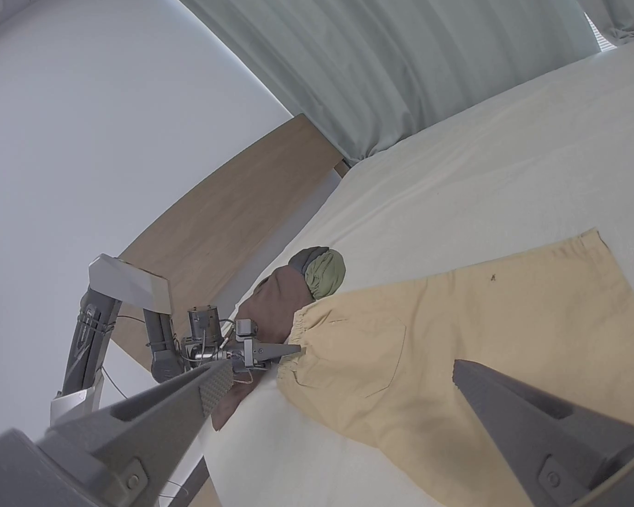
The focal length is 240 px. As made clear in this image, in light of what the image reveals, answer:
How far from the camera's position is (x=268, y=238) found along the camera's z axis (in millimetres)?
1131

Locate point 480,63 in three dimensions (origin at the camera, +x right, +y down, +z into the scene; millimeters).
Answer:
(658, -786, 674)

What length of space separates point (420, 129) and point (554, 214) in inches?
40.71

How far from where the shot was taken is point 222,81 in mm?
1175

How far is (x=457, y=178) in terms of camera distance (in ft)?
1.59

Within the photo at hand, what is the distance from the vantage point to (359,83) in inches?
41.29

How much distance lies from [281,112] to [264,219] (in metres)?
0.75

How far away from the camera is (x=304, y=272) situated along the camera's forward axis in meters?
0.63

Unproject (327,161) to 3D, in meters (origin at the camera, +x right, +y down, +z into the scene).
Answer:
(0.055, -0.555, 1.384)

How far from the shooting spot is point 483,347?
0.21 metres

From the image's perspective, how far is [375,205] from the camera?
716 mm

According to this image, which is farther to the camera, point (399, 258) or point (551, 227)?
point (399, 258)

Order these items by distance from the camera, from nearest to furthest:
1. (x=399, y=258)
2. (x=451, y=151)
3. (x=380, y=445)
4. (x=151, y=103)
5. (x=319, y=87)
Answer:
(x=380, y=445) → (x=399, y=258) → (x=451, y=151) → (x=151, y=103) → (x=319, y=87)

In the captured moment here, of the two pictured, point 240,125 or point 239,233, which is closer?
point 239,233

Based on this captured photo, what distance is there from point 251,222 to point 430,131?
92.1 centimetres

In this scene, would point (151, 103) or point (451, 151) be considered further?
point (151, 103)

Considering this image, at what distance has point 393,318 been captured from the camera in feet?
1.04

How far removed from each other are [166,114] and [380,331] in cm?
134.3

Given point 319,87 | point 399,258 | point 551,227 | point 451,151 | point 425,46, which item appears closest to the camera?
point 551,227

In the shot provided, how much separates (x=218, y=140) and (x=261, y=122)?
297mm

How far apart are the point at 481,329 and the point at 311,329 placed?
0.27 meters

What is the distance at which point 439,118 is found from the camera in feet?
3.15

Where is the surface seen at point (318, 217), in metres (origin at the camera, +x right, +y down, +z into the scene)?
(0.007, -0.162, 1.085)
